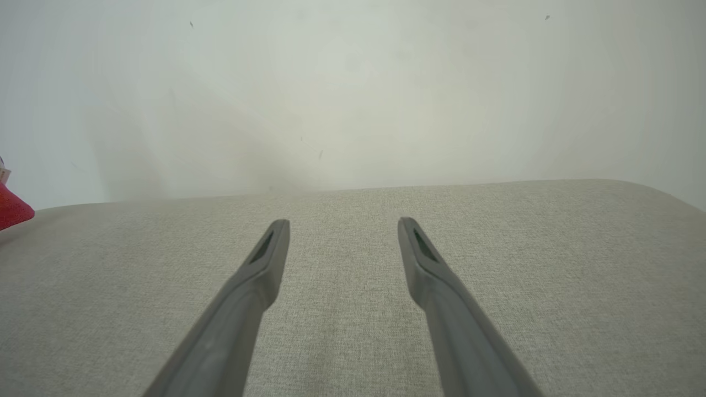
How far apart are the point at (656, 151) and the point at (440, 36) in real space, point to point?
17.8 in
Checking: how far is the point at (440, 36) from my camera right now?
16.3 in
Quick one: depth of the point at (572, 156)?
19.2 in
